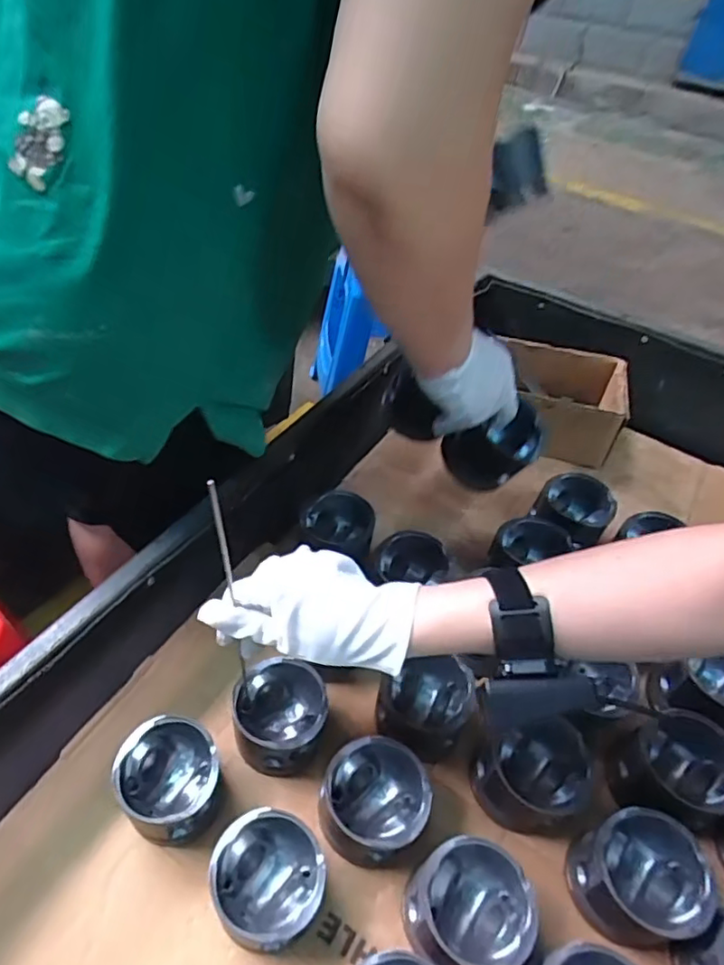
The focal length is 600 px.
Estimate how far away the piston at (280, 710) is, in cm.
56.3
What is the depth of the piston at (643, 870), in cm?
47.9
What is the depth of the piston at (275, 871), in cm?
47.3
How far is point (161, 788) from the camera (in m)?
0.482
